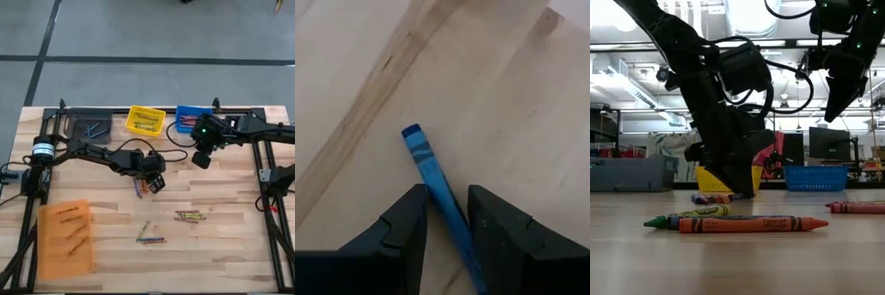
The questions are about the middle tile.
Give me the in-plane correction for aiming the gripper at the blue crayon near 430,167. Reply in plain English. Move the gripper 0.3 inches left and 0.6 inches up.
